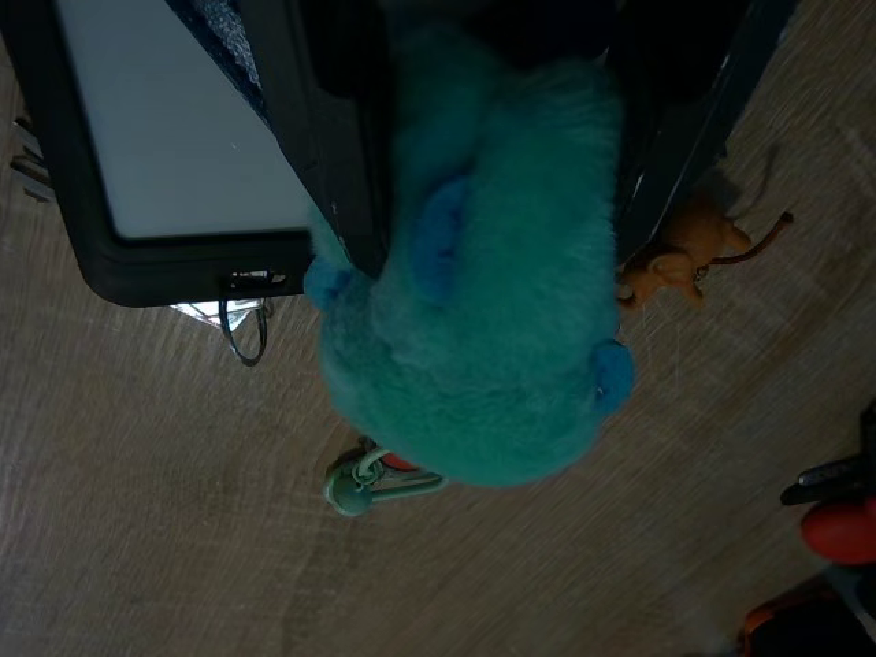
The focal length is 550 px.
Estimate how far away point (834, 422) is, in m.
0.236
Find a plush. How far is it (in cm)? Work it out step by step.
Position in the image: (475, 362)
Edges: (456, 31), (476, 483)
Span in pixels = sqrt((476 - 456)^2 + (483 - 31)^2) = 452 px
Physical span ≈ 7.6 cm
Distance from the camera = focal length * physical span / span in pixels = 550 * 7.6 / 452 = 9.2 cm
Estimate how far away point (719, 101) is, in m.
0.065
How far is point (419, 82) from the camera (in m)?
0.077
